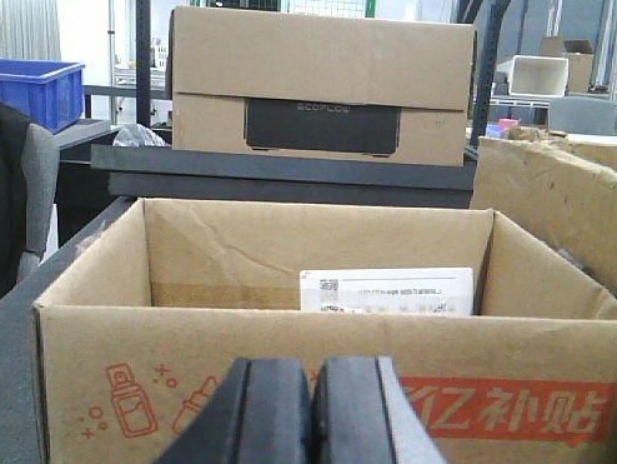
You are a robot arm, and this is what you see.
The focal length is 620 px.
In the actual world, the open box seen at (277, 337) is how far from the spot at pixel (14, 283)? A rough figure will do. 103 centimetres
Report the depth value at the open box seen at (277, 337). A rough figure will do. 21 centimetres
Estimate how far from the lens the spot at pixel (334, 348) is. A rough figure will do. 21 centimetres
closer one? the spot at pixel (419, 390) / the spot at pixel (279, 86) the spot at pixel (419, 390)
